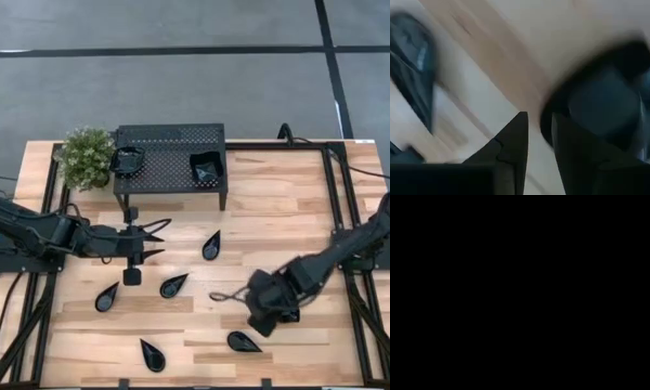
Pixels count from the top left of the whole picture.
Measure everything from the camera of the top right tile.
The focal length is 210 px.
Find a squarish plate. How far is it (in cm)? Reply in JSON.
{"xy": [616, 109], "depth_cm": 14.1}
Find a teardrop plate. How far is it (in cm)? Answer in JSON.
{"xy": [411, 58], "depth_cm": 16.1}
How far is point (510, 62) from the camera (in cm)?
15.7
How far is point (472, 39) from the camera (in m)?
0.156
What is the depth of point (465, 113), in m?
0.185
